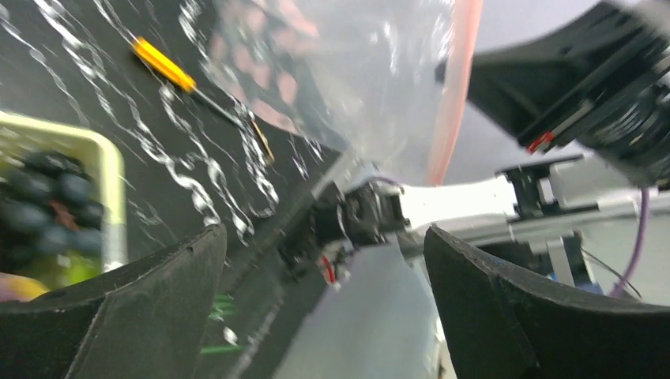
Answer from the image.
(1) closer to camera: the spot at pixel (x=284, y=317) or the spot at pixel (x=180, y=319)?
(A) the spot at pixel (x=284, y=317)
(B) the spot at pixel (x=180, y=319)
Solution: (B) the spot at pixel (x=180, y=319)
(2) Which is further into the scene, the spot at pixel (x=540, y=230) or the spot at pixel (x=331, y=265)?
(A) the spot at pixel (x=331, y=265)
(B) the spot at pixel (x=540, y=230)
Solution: (B) the spot at pixel (x=540, y=230)
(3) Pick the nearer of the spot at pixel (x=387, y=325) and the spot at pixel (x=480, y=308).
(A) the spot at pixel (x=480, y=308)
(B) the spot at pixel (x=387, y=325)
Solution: (A) the spot at pixel (x=480, y=308)
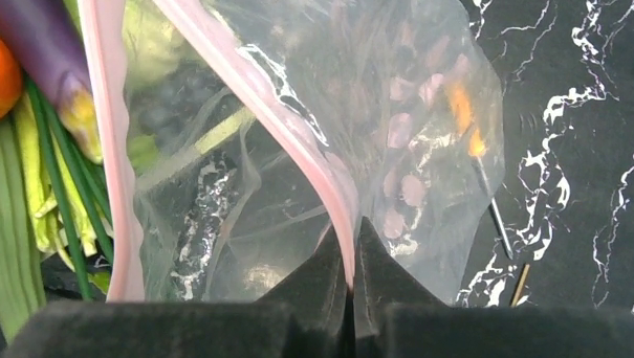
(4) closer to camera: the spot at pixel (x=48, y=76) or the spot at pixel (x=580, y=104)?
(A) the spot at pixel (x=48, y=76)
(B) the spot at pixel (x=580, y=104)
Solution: (A) the spot at pixel (x=48, y=76)
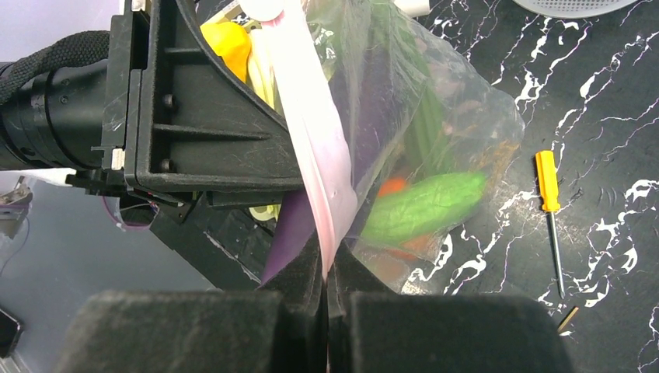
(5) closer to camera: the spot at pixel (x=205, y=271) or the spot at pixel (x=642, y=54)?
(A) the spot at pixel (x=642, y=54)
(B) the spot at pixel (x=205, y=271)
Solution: (A) the spot at pixel (x=642, y=54)
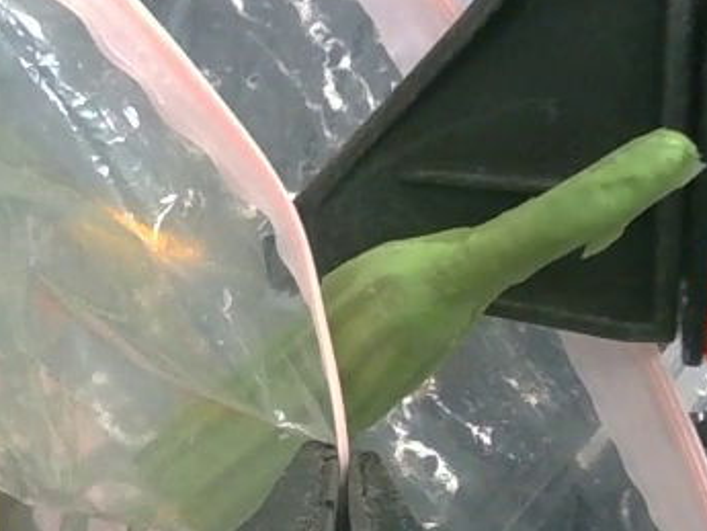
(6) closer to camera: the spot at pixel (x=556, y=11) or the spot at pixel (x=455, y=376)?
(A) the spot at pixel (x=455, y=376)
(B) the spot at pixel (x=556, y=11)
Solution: (B) the spot at pixel (x=556, y=11)
